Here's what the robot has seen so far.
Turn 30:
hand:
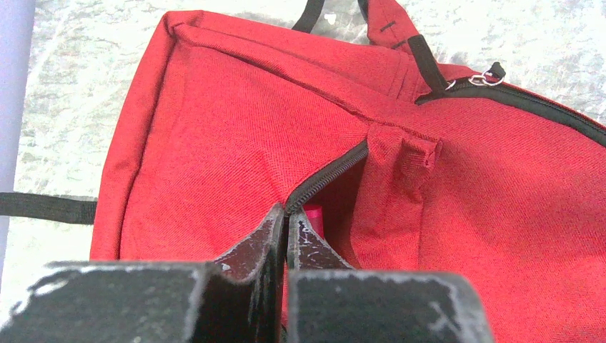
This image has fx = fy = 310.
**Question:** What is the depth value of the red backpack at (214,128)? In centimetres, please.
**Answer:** 18.7

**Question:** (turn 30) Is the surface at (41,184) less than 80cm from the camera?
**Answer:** yes

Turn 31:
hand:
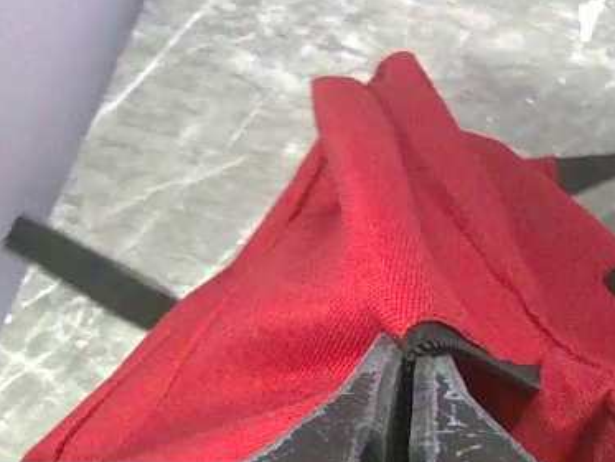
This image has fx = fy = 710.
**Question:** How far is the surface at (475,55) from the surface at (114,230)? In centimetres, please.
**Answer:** 24.9

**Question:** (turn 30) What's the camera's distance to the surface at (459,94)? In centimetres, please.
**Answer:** 19.5

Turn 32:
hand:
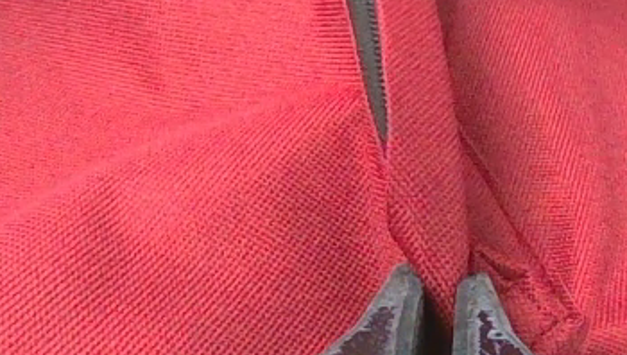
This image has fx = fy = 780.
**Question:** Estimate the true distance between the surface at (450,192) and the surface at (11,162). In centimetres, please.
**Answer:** 10.3

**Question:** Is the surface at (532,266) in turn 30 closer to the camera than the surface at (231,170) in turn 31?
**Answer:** yes

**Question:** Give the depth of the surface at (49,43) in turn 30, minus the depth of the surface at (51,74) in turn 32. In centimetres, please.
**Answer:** 12.8

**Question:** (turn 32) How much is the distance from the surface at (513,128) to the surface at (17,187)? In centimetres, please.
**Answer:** 11.3

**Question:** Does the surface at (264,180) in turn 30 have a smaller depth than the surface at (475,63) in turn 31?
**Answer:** yes

